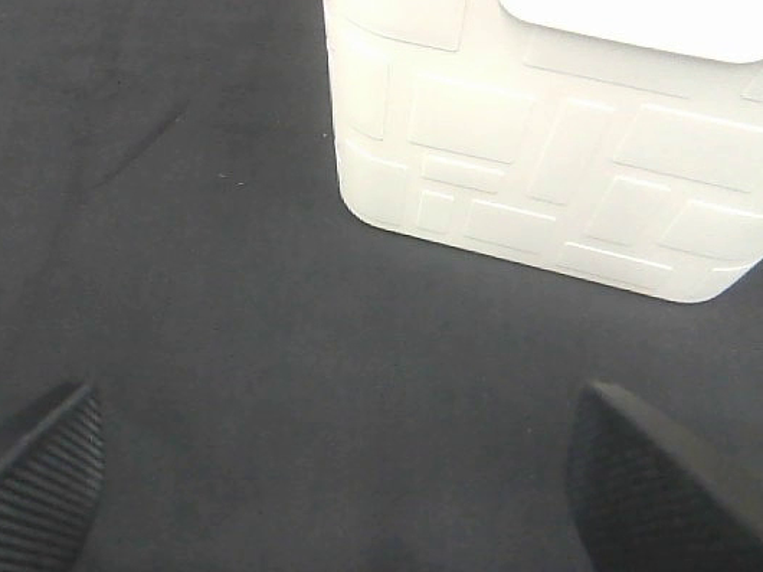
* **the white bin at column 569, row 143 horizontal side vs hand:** right
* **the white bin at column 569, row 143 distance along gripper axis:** 18.2 cm
